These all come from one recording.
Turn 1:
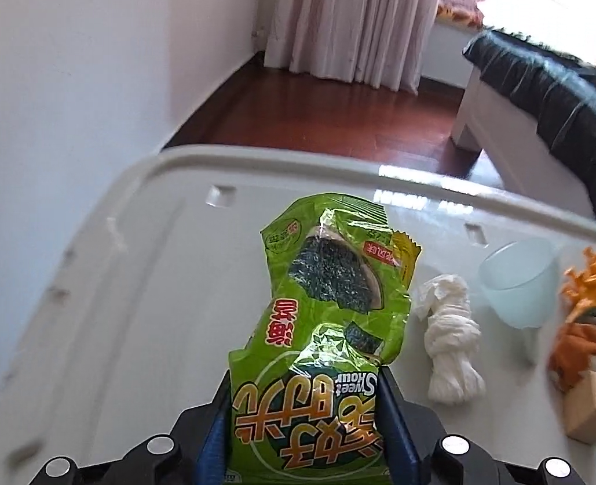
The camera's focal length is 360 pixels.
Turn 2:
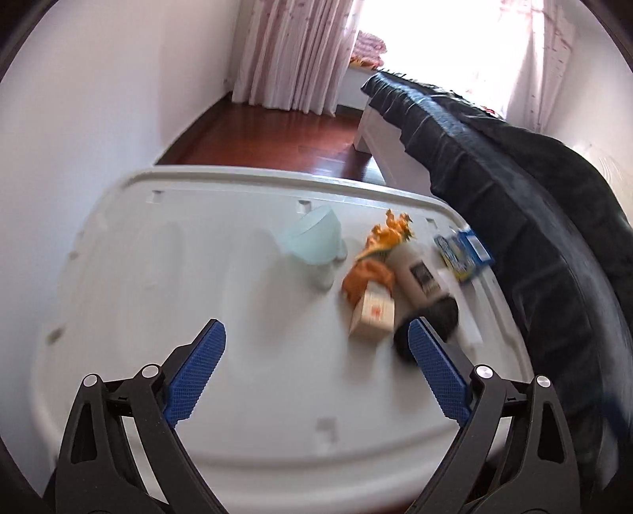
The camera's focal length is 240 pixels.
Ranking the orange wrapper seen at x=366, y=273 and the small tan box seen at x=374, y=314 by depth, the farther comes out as the orange wrapper.
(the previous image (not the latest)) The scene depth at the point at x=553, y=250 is 190 mm.
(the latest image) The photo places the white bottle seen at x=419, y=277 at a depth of 250 mm.
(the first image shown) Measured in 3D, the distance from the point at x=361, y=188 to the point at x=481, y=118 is 1038 mm.
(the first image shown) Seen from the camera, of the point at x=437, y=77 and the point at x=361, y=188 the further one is the point at x=437, y=77.
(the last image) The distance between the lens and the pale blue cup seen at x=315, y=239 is 239 mm.
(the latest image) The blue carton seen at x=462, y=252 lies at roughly 290 mm from the camera.
